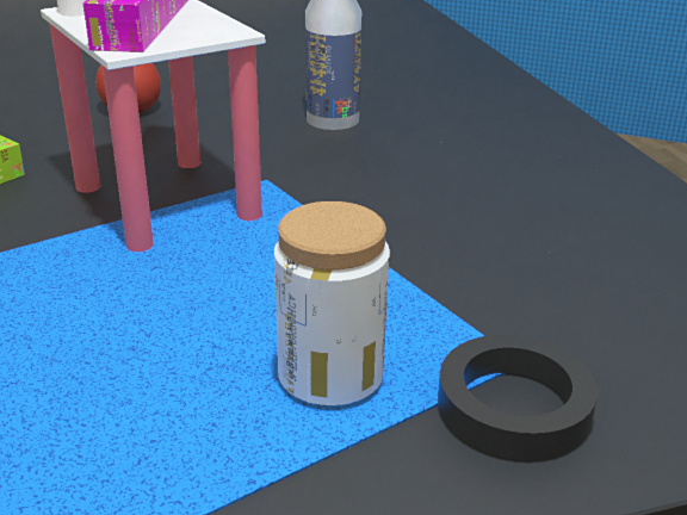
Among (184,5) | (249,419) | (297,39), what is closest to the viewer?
(249,419)

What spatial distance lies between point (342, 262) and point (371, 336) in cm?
6.7

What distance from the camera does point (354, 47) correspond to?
3.369ft

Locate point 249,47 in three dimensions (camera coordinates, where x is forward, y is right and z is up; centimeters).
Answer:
(77.1, -8.3, 18.7)

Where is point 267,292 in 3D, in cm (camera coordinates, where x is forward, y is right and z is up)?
(74.6, -6.5, -3.0)

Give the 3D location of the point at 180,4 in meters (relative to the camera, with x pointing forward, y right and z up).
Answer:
(0.832, -0.156, 0.243)

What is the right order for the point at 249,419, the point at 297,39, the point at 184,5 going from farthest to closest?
the point at 297,39, the point at 184,5, the point at 249,419

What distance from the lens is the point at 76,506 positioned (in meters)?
0.537

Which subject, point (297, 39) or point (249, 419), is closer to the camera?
point (249, 419)

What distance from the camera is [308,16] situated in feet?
3.328

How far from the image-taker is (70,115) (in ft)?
2.829

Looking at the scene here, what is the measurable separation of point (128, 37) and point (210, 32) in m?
0.085

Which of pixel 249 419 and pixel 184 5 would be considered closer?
pixel 249 419

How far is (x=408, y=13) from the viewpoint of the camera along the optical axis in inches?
60.27

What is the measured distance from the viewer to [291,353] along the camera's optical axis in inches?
23.70

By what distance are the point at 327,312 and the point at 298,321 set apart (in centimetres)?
2.3

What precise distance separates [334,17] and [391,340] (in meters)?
0.464

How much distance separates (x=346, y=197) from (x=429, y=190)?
9.2 centimetres

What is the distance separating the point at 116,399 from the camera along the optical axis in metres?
0.623

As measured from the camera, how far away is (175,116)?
3.061 feet

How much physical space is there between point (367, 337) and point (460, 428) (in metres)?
0.088

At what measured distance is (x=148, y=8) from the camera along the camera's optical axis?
72.7 centimetres

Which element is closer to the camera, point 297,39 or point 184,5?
point 184,5
